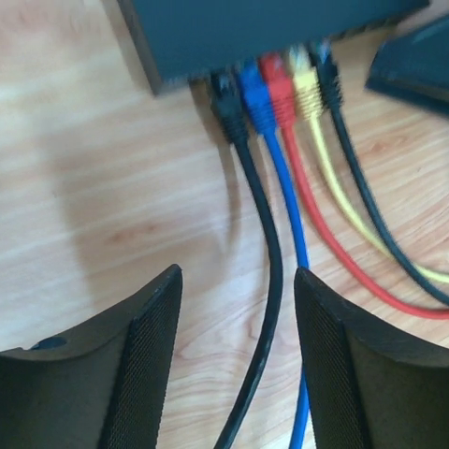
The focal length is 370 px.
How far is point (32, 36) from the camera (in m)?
0.153
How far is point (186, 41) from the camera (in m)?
0.152
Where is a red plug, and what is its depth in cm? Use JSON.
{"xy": [272, 65], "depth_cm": 17.4}
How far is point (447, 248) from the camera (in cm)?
25.0
